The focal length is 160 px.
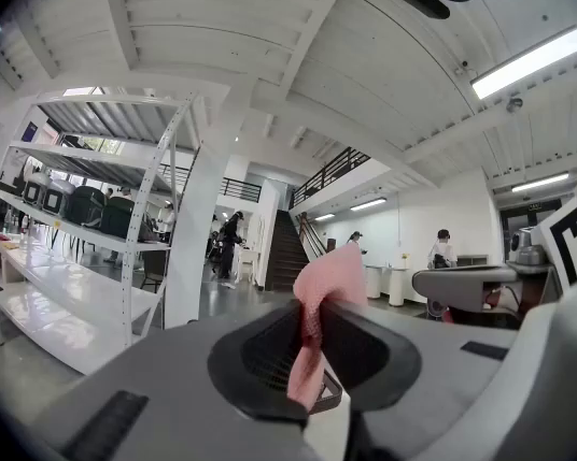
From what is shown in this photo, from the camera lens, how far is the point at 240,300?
2516 millimetres

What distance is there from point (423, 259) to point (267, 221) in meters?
3.329

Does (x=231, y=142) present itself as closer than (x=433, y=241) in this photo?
Yes

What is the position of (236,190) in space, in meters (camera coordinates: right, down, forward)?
(-2.227, -1.656, 6.641)

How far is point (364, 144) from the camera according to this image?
72.09 inches

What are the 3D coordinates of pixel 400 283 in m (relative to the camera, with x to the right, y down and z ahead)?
(2.168, 1.082, 2.666)

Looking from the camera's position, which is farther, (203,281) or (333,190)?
(333,190)

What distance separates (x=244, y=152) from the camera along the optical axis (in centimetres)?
637.9

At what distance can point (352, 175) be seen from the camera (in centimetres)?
320.1

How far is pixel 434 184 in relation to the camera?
227.7 cm

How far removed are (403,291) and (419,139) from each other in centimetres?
283.1

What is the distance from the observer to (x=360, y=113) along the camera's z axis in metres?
1.587

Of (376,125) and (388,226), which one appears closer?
(376,125)

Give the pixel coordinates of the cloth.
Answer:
(324, 296)

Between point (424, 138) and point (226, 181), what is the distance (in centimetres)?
674.0

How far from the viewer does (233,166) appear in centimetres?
652.6

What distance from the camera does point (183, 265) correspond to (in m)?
1.086

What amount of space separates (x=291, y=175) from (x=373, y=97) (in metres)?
6.201
